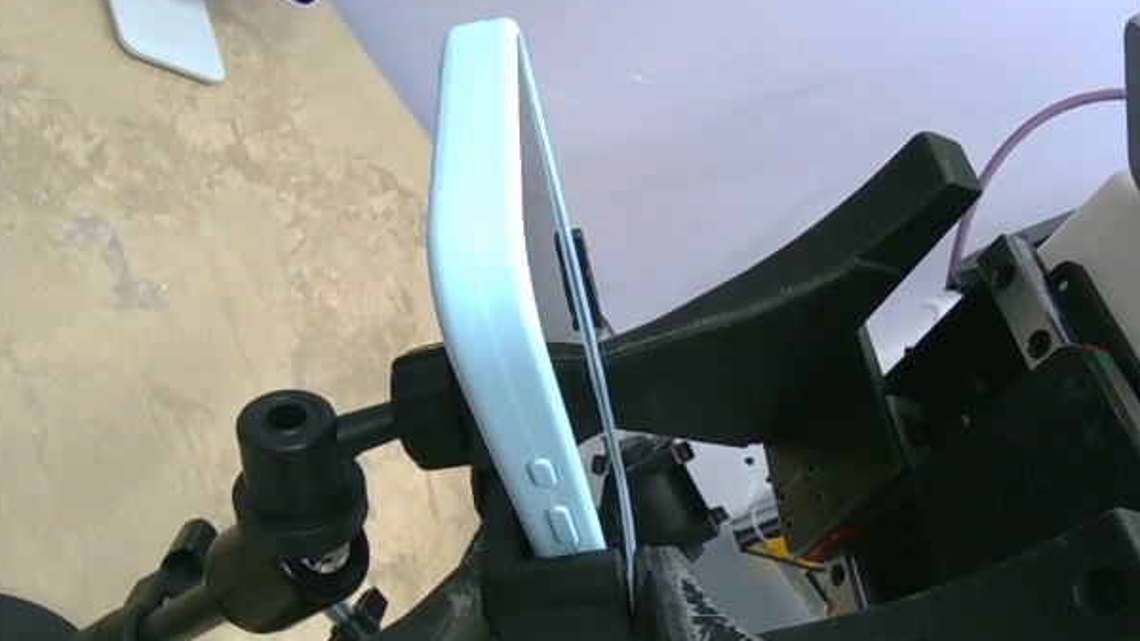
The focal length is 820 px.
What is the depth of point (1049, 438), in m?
0.15
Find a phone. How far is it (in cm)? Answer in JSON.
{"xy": [495, 213], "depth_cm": 9.4}
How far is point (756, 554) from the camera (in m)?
0.91
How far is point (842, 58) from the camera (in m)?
0.66
